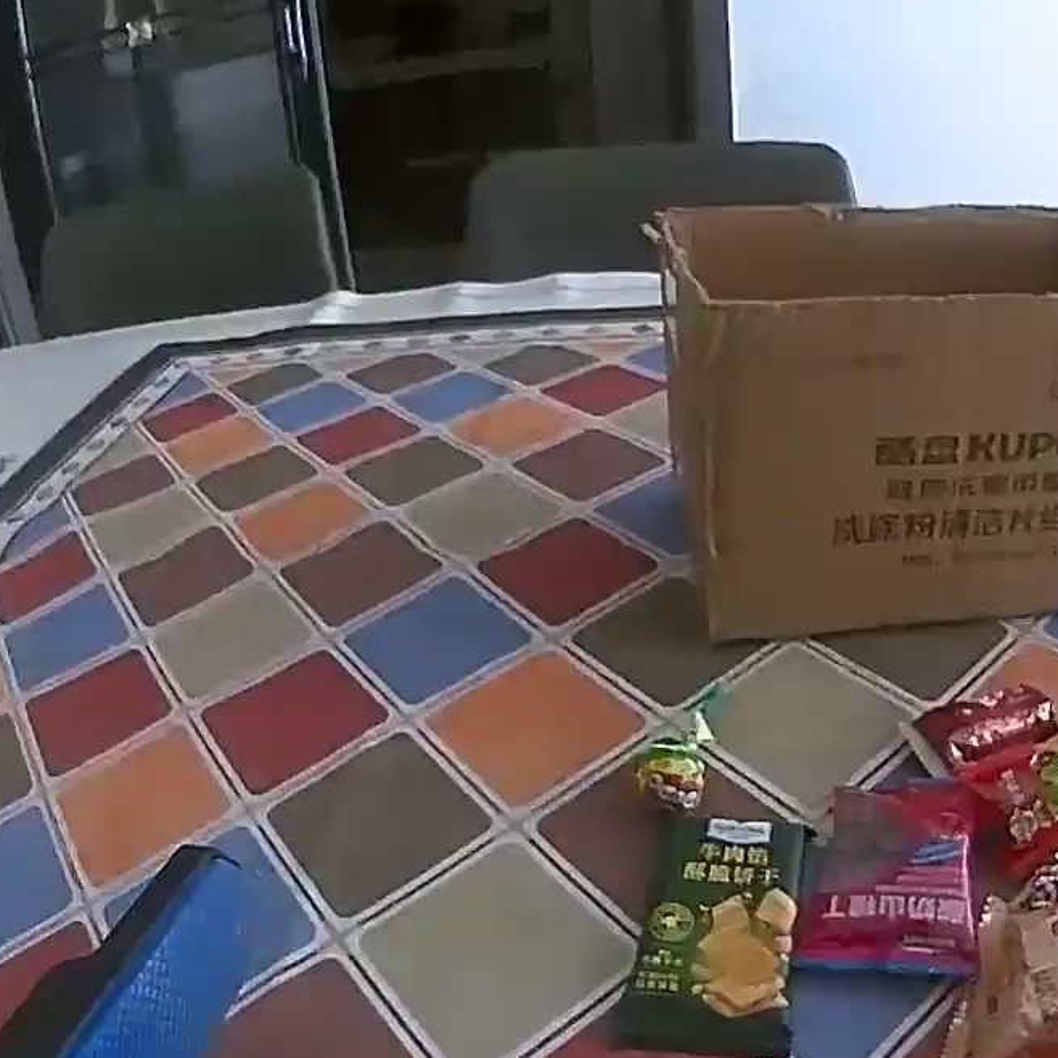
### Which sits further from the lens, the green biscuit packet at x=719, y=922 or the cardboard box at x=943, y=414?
cardboard box

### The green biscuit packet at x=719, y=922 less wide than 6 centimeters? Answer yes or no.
yes

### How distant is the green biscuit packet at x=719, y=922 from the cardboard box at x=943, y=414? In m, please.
0.199

